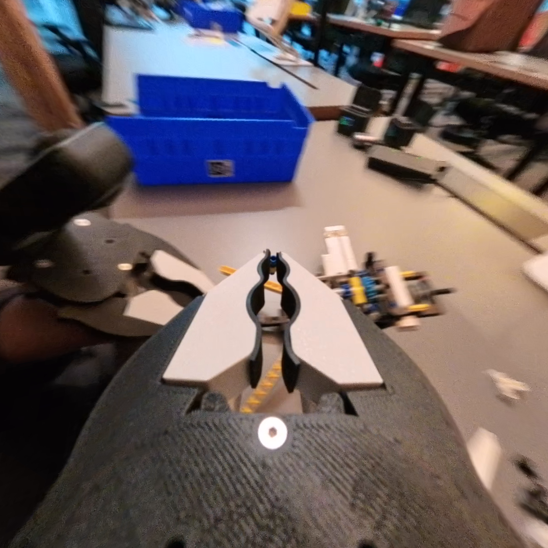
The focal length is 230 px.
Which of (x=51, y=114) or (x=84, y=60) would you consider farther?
(x=84, y=60)

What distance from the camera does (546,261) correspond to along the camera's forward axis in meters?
0.34

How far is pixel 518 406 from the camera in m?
0.22

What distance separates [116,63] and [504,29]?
225.6 cm

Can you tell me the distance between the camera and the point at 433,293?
0.19m

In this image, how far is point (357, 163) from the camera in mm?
491

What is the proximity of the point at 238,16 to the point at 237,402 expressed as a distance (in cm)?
193.0

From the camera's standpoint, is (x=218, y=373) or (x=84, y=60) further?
(x=84, y=60)

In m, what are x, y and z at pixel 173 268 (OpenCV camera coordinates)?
(-0.086, -0.004, 0.196)

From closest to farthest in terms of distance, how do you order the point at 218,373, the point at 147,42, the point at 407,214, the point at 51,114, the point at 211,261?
the point at 218,373
the point at 211,261
the point at 407,214
the point at 147,42
the point at 51,114

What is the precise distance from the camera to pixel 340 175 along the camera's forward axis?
0.45 meters

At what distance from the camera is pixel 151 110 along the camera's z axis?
454mm

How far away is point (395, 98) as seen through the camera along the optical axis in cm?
210.5

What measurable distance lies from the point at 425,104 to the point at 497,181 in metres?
0.23

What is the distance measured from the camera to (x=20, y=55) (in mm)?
1074

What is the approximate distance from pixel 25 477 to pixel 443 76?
237.3cm

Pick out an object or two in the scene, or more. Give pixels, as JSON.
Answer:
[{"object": "small blue plastic connector pin", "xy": [272, 262]}]

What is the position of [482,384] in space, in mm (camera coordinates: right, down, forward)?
(205, 109, 226)
